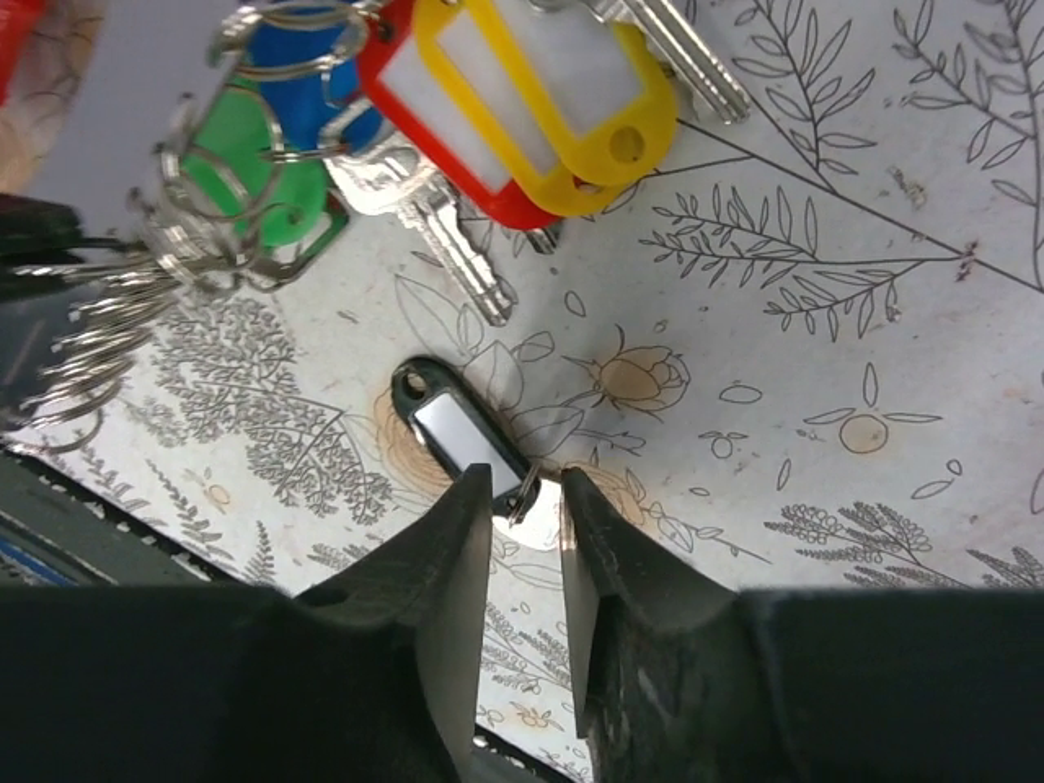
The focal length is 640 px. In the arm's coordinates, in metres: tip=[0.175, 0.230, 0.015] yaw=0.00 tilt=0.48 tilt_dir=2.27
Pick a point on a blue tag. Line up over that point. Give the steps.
Blue tag: pixel (302, 110)
Going straight down, the gripper lands at: (535, 460)
Error right in the picture: about -0.039 m
Error up in the picture: about 0.079 m
Picture right, in the arm's axes = (cos(yaw), sin(yaw)) = (cos(0.00), sin(0.00)) = (1.000, 0.000)
Picture up, in the arm's axes = (-sin(yaw), cos(yaw)) = (0.000, 1.000)
Move = error right * picture right + error up * picture up = -0.039 * (1.000, 0.000) + 0.079 * (0.000, 1.000) = (-0.039, 0.079) m
New position = tip + move = (0.175, 0.230) + (-0.039, 0.079) = (0.136, 0.309) m
Length of the move = sqrt((-0.039)^2 + 0.079^2) = 0.088 m
Lined up to begin with (within 0.02 m)? 0.088 >= 0.02, so no
